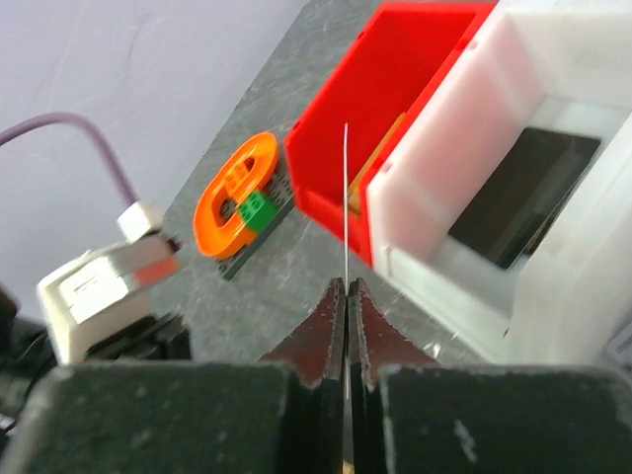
depth of the spot at column 5, row 235
Report lengths in m. Reply in plain English. Answer: It's about 0.660 m away.
Estimate depth: the spot at column 381, row 129. Report lengths in m. Reply in plain English. Answer: Close to 0.378 m.
What depth does the camera see the spot at column 84, row 144 at (m)? Reply in plain English. Answer: I'd say 0.660 m.
What depth does the camera see the spot at column 106, row 37 at (m)? Reply in plain English. Answer: Estimated at 0.620 m.
Which is nearest the camera out of the spot at column 245, row 146 and the spot at column 512, row 138? Reply in plain English. Answer: The spot at column 512, row 138 is the nearer one.
Measure the spot at column 106, row 37 to the spot at column 5, row 235, straight line. Report lengths in m. Reply in plain English. Answer: I'd say 0.323 m.
